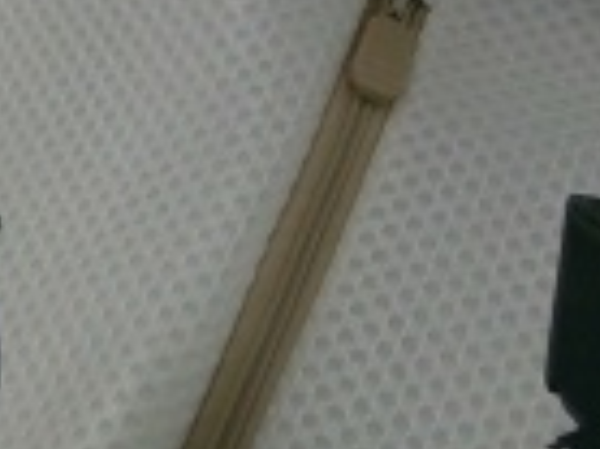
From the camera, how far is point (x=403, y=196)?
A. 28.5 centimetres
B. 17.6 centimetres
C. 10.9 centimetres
B. 17.6 centimetres
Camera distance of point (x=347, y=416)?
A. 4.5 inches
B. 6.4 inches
B. 6.4 inches
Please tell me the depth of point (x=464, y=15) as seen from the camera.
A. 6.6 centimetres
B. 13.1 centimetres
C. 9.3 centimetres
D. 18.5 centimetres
D. 18.5 centimetres
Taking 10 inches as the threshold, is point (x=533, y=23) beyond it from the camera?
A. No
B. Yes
A. No
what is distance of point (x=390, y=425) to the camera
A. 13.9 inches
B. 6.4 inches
B. 6.4 inches
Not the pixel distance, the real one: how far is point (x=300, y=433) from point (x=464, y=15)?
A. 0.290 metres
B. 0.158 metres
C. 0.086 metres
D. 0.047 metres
C. 0.086 metres
